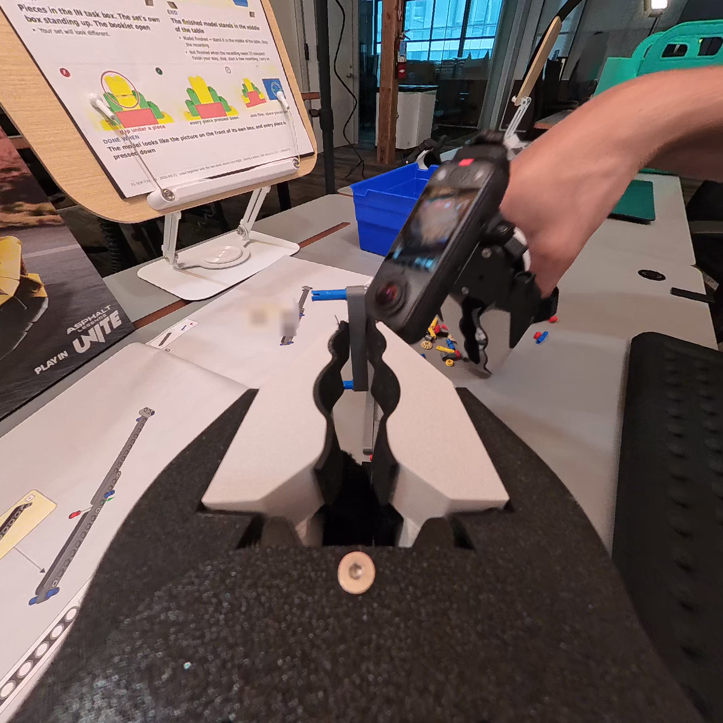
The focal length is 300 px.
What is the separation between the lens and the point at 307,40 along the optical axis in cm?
394.1

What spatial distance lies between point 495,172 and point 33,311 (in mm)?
395

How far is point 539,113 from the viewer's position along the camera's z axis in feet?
8.435

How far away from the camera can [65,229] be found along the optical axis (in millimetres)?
289

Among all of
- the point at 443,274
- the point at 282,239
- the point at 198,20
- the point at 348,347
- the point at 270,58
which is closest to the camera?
the point at 348,347

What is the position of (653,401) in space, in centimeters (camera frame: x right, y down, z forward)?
(25.5, 3.5, 26.5)

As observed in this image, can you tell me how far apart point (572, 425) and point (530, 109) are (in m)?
4.970

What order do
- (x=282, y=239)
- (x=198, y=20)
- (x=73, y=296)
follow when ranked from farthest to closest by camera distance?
(x=282, y=239)
(x=198, y=20)
(x=73, y=296)

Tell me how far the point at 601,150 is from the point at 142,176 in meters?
0.402

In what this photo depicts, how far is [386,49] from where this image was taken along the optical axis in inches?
134.73

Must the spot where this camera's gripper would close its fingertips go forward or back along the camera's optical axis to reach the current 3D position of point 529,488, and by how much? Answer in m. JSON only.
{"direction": "back", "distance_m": 0.086}

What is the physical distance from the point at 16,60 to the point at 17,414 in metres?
0.302

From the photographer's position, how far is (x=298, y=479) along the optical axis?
68 millimetres

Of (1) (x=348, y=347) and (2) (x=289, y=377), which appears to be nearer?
(2) (x=289, y=377)

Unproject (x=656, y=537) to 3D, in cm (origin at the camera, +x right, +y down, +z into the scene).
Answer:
(18.1, 10.8, 18.6)

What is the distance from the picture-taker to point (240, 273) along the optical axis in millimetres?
474

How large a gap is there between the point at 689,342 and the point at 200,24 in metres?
0.644

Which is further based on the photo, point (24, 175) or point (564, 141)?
point (24, 175)

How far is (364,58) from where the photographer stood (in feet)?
15.445

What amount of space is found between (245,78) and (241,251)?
225 millimetres

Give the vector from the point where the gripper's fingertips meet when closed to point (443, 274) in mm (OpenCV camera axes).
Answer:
(45, -33, 13)

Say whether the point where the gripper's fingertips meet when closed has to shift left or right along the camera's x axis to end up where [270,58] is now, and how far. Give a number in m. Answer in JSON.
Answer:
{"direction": "left", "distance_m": 0.123}

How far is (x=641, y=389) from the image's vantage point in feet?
0.913

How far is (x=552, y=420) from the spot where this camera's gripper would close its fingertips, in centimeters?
22.1

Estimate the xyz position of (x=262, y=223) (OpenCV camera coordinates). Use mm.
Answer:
(-211, -295, 647)

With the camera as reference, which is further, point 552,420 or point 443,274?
point 552,420

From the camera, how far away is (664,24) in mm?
4515
